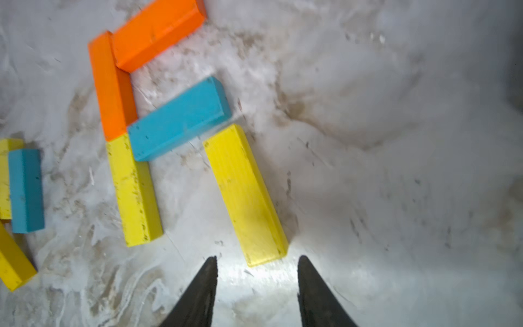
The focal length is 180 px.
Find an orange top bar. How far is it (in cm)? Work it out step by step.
Position in the image: (113, 85)
Opposite edges: (103, 33), (122, 134)
Span in pixels = √((122 − 103)² + (134 − 33)²) = 103 px
Physical span ≈ 8.8 cm
Depth = focal length × physical span ÷ span in pixels = 180 × 8.8 ÷ 103 = 15.4 cm
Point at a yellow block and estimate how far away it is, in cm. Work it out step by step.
Position in the image: (262, 239)
Opposite edges: (225, 203), (266, 187)
Span in pixels = √((266 − 225)² + (203 − 187)²) = 44 px
Physical span ≈ 3.1 cm
Depth = focal length × physical span ÷ span in pixels = 180 × 3.1 ÷ 44 = 12.7 cm
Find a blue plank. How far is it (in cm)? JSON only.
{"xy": [198, 110], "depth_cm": 13.4}
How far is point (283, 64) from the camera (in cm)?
13.0
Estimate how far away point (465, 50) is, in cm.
10.0
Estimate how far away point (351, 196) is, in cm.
11.8
